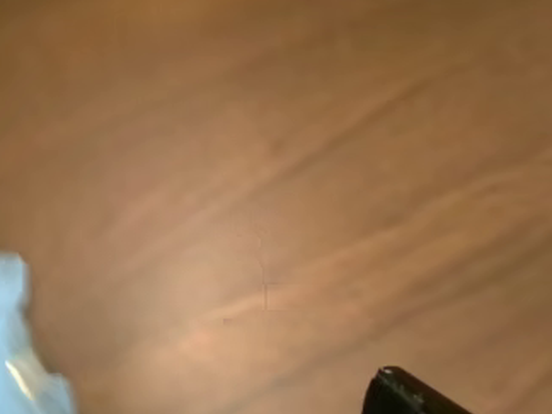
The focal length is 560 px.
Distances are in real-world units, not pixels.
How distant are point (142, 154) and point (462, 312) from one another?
32.7cm

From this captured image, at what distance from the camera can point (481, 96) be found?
24.51 inches

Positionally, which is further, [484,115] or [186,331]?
[484,115]

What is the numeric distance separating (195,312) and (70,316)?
10.8 cm

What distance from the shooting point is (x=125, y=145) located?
0.52 meters

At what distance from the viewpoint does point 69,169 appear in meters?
0.50

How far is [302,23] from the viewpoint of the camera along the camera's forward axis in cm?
60.6

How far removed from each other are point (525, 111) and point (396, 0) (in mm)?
179

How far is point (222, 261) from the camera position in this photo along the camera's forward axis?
1.656 feet

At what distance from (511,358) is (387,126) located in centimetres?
24.0

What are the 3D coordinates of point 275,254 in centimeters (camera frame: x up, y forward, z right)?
(-4.3, 51.8, -0.3)

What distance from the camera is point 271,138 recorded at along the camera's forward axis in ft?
1.82

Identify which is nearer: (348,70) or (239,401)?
(239,401)

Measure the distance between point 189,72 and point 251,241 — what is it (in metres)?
0.18

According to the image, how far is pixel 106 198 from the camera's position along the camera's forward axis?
0.50 m

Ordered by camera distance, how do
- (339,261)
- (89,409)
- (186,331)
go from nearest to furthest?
(89,409) < (186,331) < (339,261)

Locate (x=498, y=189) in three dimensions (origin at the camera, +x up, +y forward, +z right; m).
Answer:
(0.018, 0.591, 0.213)

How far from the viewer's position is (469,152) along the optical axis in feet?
1.96

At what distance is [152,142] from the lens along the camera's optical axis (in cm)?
52.5

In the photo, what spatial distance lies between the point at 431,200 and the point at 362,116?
10.6 cm

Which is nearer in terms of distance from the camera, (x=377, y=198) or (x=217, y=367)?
(x=217, y=367)

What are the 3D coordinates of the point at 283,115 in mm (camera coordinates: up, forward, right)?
(93, 565, 6)

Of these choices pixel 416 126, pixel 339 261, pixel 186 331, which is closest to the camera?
pixel 186 331
